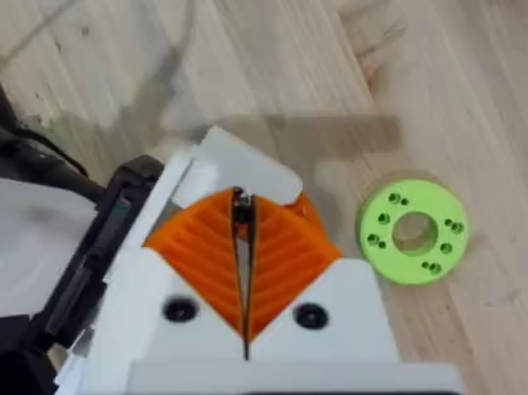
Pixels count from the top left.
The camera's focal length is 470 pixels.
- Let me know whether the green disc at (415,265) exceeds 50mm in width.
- Yes.
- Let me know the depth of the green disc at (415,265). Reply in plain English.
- 398mm, roughly.
